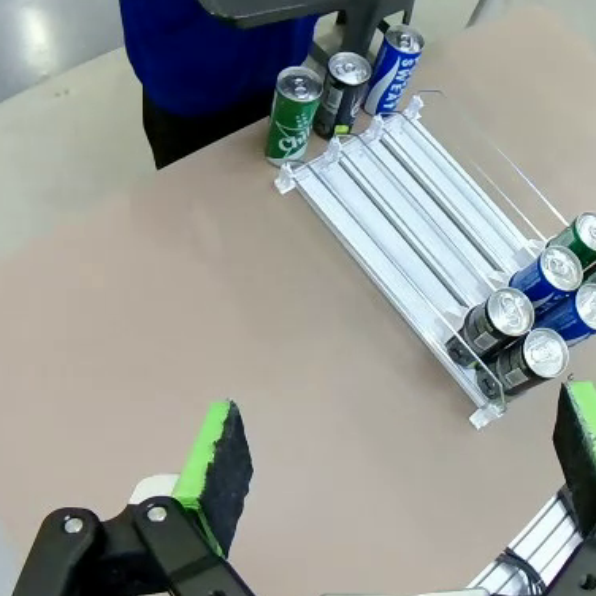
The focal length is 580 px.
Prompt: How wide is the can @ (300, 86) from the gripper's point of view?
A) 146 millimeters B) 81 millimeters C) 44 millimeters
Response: C

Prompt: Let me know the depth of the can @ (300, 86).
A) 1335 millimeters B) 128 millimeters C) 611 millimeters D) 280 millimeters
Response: C

